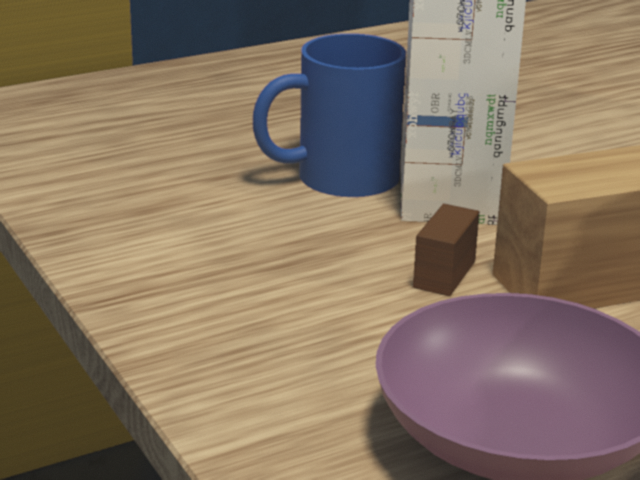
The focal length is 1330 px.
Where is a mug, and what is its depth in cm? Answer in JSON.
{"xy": [343, 114], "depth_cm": 86.7}
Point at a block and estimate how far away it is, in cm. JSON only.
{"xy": [445, 249], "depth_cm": 76.6}
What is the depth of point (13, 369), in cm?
183.1
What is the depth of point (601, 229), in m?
0.745
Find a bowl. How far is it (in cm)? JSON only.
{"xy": [516, 385], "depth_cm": 69.2}
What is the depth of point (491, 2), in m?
0.793
